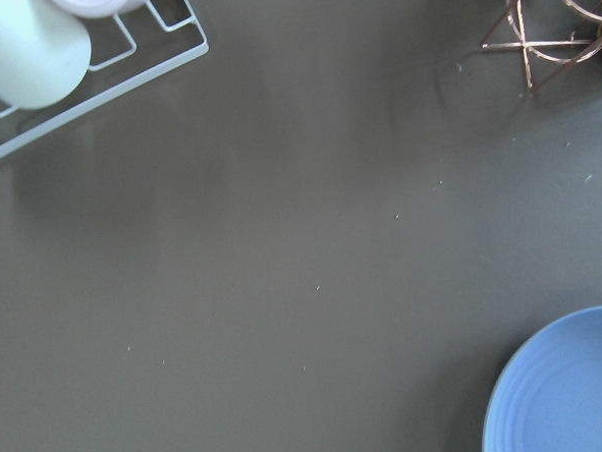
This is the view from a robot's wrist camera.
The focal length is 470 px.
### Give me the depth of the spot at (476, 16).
43.2 cm

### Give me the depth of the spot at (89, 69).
40.7 cm

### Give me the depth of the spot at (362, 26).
42.7 cm

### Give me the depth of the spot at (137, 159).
40.7 cm

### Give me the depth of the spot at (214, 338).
39.3 cm

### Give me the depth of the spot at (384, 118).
41.9 cm

